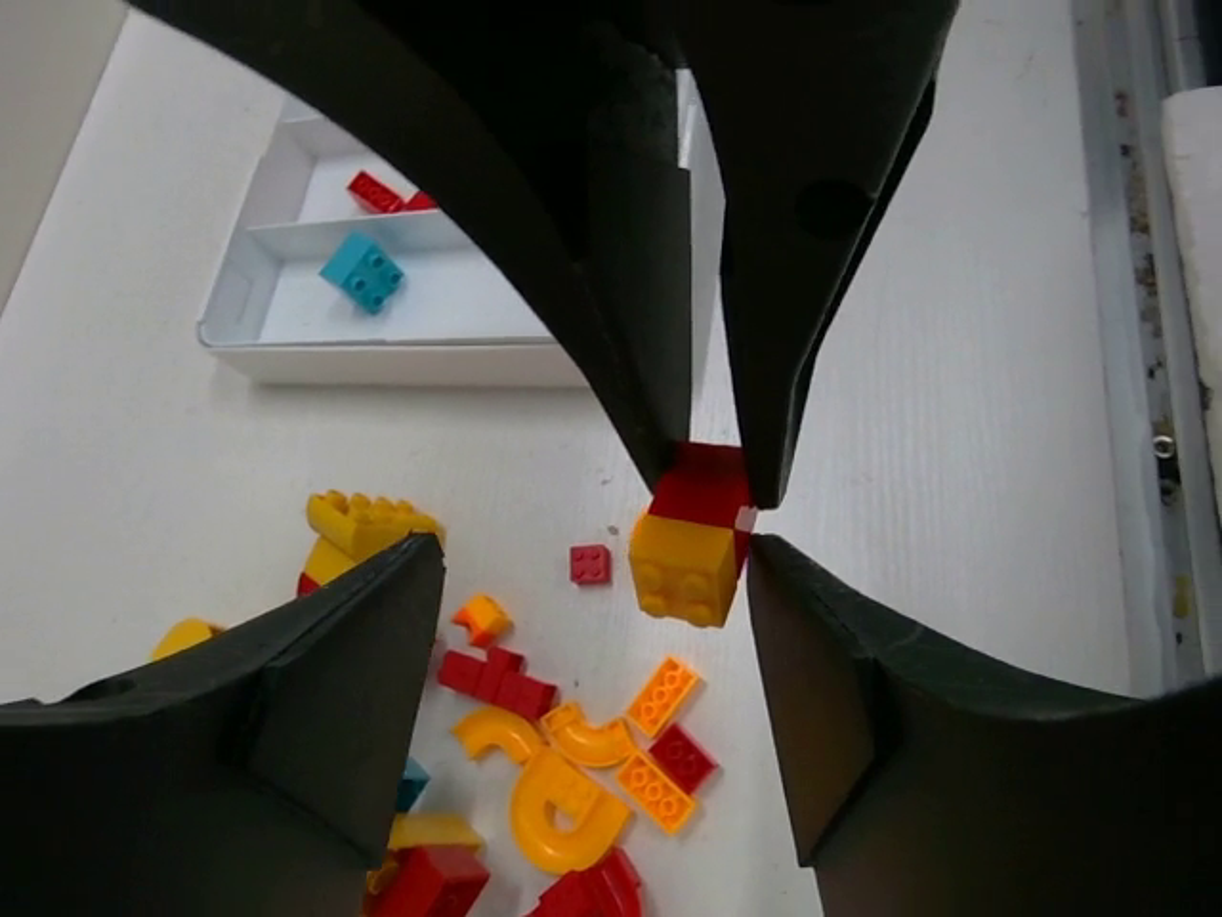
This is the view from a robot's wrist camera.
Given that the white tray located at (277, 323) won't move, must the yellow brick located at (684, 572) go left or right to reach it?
left
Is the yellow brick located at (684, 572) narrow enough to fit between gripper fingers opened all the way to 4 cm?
yes
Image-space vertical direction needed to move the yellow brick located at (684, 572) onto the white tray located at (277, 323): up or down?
up
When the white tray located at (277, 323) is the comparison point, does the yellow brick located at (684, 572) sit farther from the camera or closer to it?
closer
